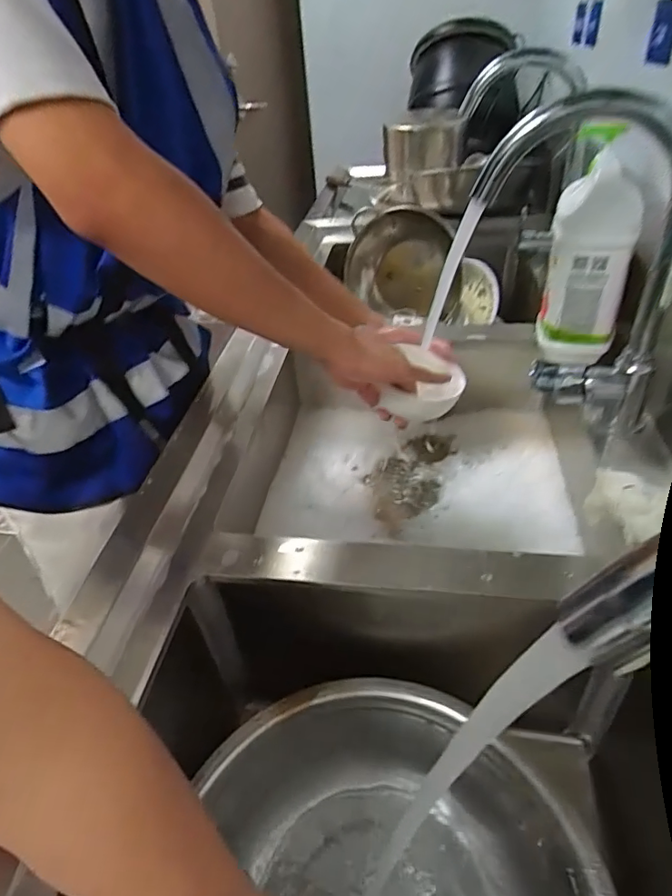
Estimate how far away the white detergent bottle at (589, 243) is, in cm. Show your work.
Edge pixels: (609, 146), (552, 362)
Real size ≈ 26.6 cm
Size in pixels = √((609 − 552)² + (362 − 146)²) = 223 px
Focal length ≈ 530 px
Distance from the camera = focal length × real size / size in pixels = 530 × 26.6 / 223 = 63.2 cm
